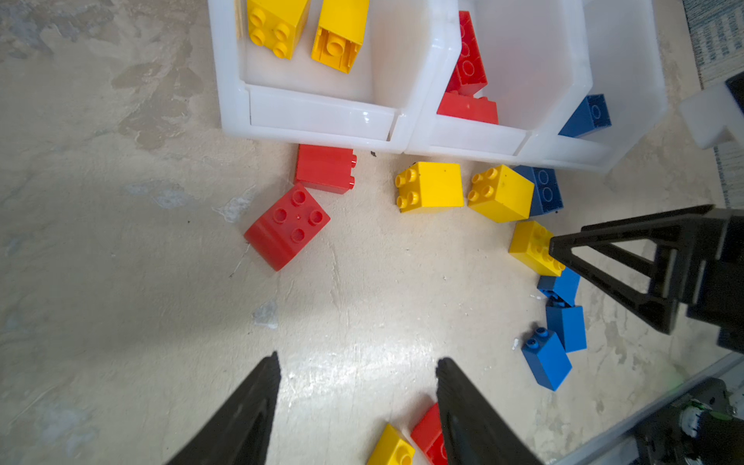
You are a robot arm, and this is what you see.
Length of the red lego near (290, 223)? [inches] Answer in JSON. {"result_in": 1.9}
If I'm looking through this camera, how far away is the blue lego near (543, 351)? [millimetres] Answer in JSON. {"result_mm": 231}
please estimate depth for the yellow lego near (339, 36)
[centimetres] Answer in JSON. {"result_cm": 17.6}
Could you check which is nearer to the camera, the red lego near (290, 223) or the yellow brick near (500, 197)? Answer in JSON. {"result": "red lego"}
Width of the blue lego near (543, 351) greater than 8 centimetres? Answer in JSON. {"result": false}
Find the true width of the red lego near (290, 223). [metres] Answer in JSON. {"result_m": 0.030}
